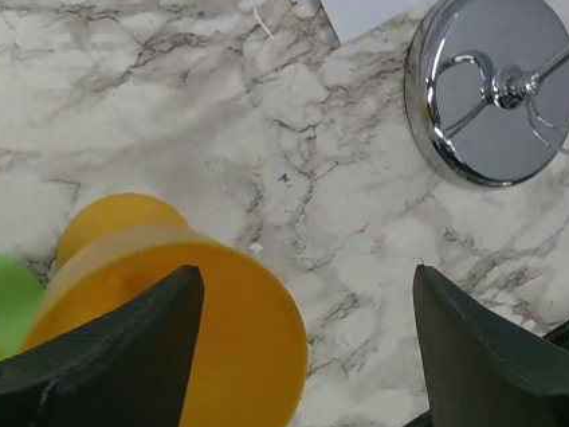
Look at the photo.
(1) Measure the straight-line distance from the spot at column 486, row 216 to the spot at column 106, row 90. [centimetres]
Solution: approximately 27.7cm
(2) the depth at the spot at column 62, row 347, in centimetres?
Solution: approximately 9.2cm
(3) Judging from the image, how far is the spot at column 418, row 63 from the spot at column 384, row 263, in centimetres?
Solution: approximately 13.8cm
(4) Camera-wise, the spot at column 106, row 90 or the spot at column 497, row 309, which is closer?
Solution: the spot at column 106, row 90
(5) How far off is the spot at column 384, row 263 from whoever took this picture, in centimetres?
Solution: approximately 36.6cm
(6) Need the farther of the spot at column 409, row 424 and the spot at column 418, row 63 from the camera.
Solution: the spot at column 409, row 424
